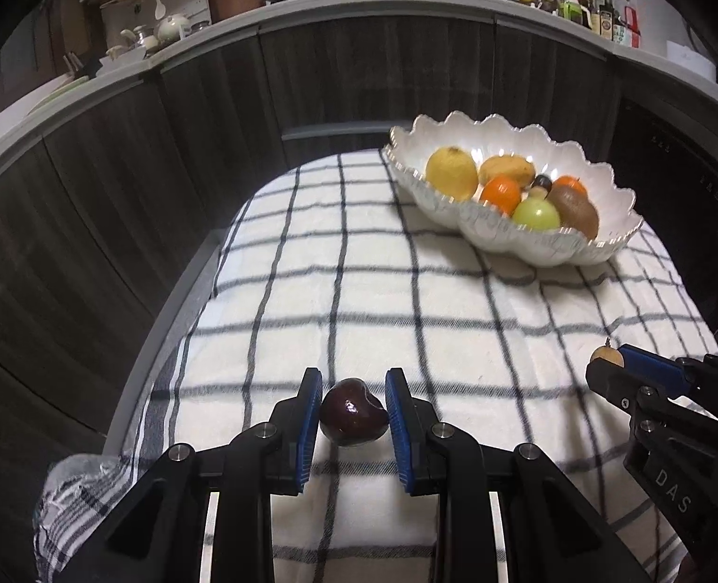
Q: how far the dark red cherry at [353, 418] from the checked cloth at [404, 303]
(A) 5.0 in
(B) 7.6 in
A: (A) 5.0 in
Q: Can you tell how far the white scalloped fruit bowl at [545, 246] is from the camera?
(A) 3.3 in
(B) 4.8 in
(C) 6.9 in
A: (C) 6.9 in
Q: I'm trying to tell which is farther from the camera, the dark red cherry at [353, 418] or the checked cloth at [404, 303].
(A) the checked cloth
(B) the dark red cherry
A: (A) the checked cloth
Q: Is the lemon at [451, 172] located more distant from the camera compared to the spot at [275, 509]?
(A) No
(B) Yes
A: (B) Yes
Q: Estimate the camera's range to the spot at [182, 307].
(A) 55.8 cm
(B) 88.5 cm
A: (B) 88.5 cm
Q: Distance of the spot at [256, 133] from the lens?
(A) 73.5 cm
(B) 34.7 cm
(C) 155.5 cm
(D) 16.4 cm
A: (A) 73.5 cm
